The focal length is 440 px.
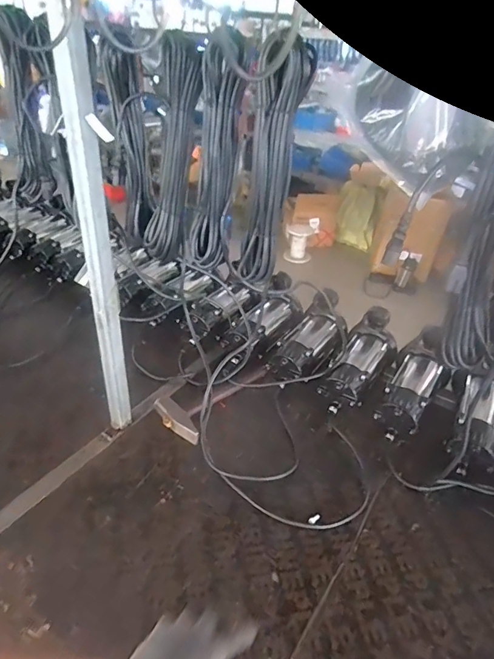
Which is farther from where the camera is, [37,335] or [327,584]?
[37,335]

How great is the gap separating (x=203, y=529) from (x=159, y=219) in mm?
529

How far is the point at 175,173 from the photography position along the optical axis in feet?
2.45

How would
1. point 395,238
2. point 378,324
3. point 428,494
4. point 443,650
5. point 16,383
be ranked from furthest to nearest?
point 378,324, point 16,383, point 428,494, point 443,650, point 395,238

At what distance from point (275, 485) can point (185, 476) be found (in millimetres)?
163

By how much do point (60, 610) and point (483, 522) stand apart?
2.231ft

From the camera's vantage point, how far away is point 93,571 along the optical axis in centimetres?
65.0

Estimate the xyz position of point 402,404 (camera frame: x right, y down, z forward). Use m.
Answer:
(0.304, 0.147, 0.867)

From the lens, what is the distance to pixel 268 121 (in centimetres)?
60.4

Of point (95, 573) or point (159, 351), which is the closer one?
point (95, 573)

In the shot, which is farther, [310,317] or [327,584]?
[310,317]

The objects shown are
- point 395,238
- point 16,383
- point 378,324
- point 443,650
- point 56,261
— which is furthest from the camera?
point 56,261

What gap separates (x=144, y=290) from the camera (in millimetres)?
1206

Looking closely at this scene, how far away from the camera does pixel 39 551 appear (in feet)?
2.21

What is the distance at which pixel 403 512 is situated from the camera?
0.77m

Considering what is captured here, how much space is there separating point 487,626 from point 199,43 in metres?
0.94

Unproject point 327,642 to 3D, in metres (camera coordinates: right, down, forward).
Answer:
(0.108, 0.421, 0.595)

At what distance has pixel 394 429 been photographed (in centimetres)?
89.6

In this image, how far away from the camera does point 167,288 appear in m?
1.20

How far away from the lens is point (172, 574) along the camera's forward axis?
2.154 feet

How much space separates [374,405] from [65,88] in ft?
2.58

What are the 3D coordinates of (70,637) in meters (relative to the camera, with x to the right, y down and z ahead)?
(-0.233, 0.405, 0.581)

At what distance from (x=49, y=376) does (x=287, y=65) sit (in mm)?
757
